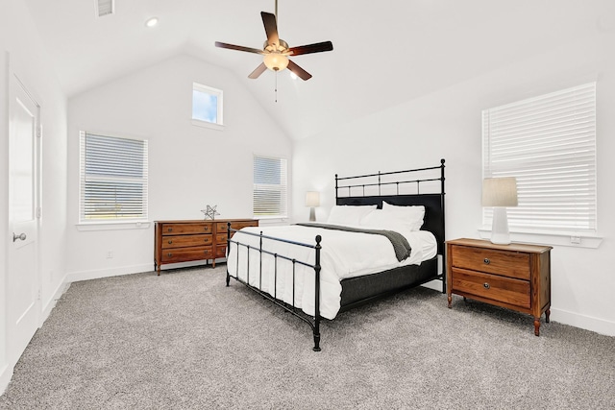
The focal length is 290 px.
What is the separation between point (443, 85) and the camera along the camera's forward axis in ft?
12.2

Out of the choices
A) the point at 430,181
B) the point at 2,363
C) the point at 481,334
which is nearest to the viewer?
the point at 2,363

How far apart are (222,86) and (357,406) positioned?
556 centimetres

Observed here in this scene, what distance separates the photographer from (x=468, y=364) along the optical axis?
201cm

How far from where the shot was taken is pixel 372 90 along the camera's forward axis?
4.32m

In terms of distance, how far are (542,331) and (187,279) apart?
163 inches

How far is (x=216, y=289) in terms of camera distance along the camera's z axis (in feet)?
12.4

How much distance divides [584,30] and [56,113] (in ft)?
17.9

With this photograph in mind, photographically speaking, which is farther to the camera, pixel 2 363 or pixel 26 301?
pixel 26 301

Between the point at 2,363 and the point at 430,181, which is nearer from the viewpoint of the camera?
the point at 2,363

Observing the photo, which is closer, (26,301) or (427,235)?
(26,301)

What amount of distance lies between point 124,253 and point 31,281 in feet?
7.03

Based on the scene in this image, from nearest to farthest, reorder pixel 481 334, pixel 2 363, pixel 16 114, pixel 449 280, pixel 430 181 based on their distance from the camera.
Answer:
pixel 2 363 → pixel 16 114 → pixel 481 334 → pixel 449 280 → pixel 430 181

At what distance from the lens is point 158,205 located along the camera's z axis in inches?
191

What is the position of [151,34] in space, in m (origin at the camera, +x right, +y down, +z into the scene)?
(-2.01, -2.21, 3.78)

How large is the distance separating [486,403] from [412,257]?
1.70 m

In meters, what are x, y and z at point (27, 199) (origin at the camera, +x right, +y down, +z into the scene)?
(-2.26, -0.05, 2.36)

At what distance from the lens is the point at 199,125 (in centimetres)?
528

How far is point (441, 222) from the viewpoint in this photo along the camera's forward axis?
3697 mm

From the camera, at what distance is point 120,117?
456 centimetres

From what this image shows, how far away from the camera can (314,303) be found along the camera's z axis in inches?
93.0

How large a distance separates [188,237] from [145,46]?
2793 millimetres

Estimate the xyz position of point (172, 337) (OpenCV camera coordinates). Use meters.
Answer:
(-1.11, 1.09, 2.41)
